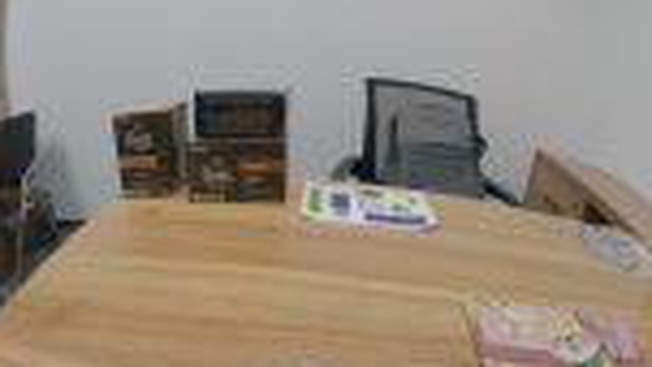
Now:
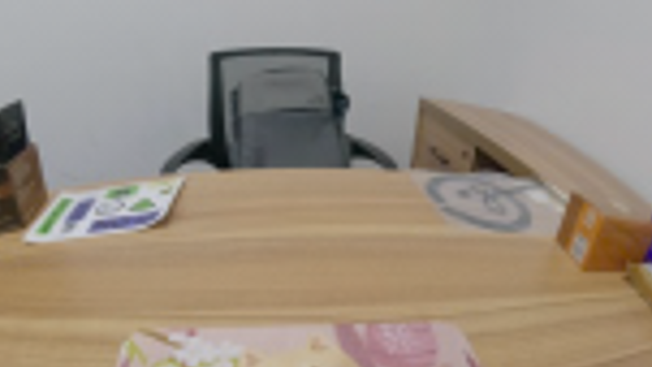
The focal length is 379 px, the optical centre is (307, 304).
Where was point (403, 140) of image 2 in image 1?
[510, 181]
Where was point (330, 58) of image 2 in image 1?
[468, 102]
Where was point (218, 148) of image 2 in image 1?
[369, 167]
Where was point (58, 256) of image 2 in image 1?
[354, 235]
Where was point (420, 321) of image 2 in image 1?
[606, 316]
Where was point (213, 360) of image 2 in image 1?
[524, 321]
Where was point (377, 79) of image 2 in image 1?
[494, 123]
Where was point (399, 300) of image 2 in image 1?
[593, 303]
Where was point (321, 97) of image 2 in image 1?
[465, 137]
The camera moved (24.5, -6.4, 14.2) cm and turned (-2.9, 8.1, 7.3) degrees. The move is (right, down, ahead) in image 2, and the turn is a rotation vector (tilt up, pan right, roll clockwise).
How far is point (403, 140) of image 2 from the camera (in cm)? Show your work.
Match in image 1: (510, 181)
Lens distortion: too large to triangulate
Estimated depth ≈ 153.2 cm
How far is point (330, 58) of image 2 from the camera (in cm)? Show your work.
Match in image 1: (468, 102)
Lens distortion: too large to triangulate
Estimated depth ≈ 102.2 cm
